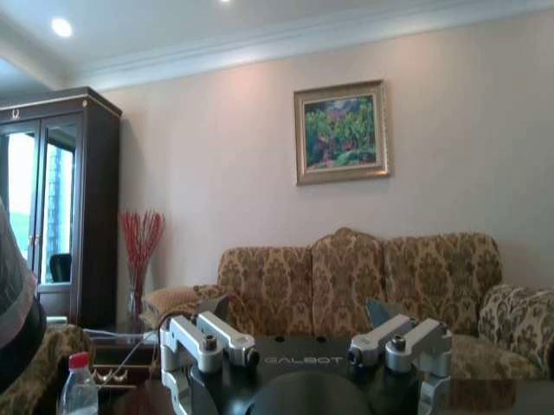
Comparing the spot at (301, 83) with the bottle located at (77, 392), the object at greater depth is the spot at (301, 83).
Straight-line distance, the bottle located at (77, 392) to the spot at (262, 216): 2.01 m.
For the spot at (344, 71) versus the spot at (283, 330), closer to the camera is the spot at (283, 330).
